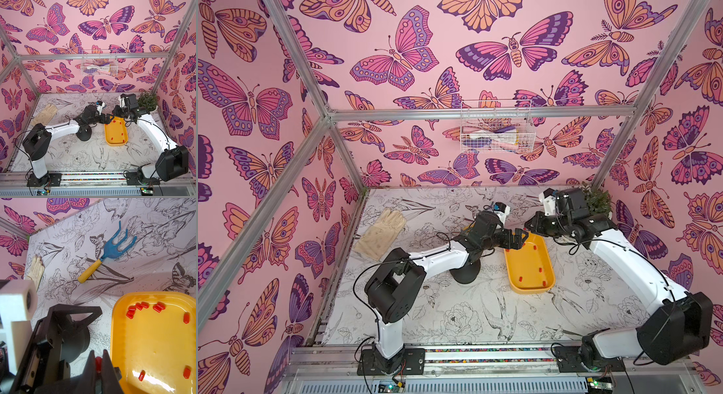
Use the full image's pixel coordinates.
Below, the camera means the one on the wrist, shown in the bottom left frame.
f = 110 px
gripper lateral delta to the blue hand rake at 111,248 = Right: 4 centimeters.
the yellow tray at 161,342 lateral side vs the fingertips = Right.
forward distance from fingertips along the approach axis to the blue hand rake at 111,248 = 30 centimeters.
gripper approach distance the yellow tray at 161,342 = 12 centimeters.
